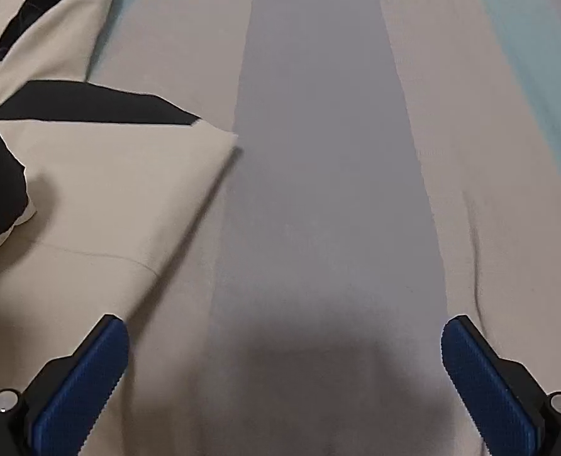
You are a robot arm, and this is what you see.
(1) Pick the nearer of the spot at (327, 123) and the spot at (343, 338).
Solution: The nearer one is the spot at (343, 338).
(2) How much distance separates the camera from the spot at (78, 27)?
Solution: Maybe 12.1 in.
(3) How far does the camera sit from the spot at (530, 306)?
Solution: I'd estimate 7.8 in.
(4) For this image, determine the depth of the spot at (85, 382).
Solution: Maybe 3.2 in.
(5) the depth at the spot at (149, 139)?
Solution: Depth: 10.3 in.
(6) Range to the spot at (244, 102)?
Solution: Around 11.8 in.
